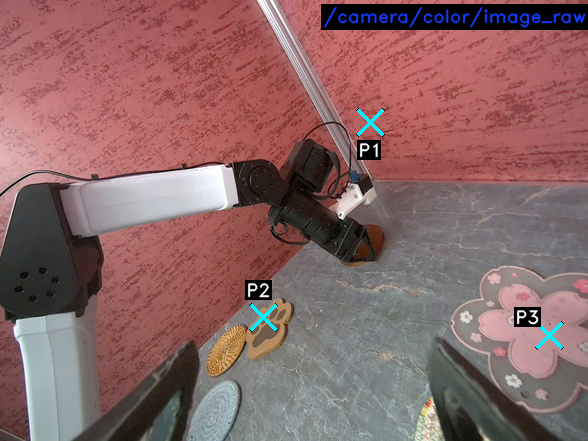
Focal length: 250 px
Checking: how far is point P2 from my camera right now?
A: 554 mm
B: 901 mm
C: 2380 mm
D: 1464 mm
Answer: A: 554 mm
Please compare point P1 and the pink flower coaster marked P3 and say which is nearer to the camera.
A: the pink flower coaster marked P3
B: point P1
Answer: A: the pink flower coaster marked P3
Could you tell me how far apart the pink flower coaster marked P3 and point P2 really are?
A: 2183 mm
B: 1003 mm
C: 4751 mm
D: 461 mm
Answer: D: 461 mm
